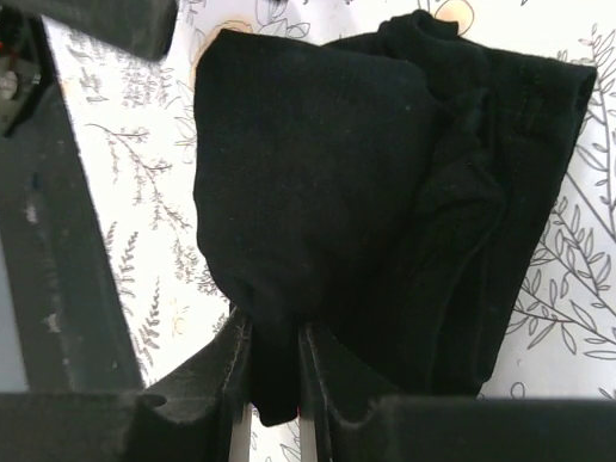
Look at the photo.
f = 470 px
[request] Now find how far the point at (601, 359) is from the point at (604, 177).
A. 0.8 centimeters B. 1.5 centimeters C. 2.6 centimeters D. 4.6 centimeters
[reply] D.
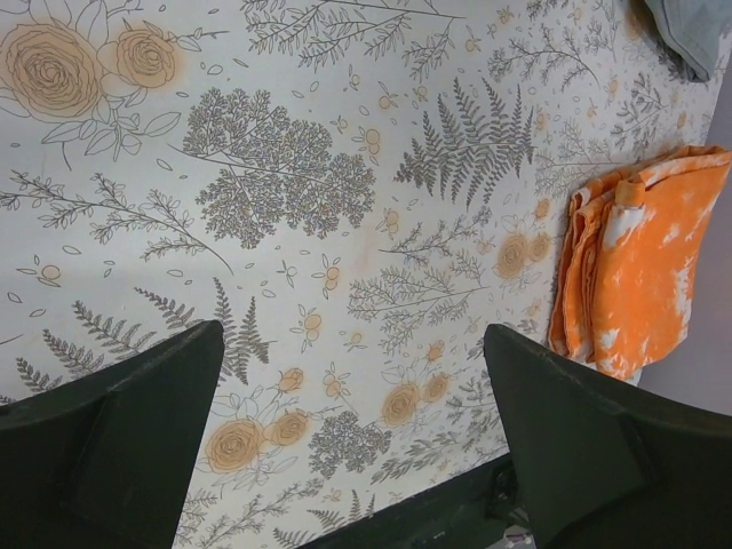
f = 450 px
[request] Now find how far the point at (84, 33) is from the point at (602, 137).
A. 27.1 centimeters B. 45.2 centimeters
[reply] B.
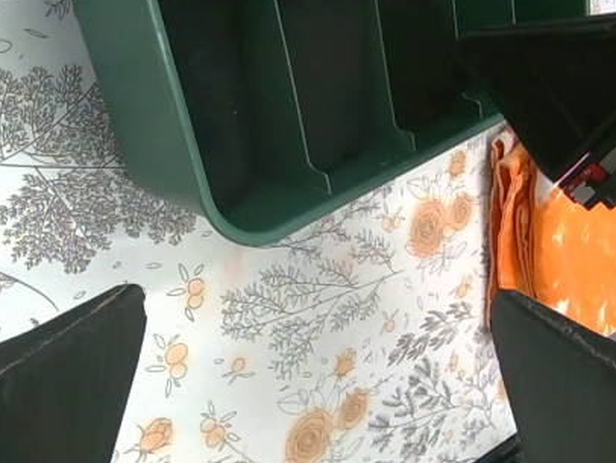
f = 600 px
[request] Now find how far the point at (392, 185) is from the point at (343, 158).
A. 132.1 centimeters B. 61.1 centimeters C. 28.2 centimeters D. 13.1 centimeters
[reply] D.
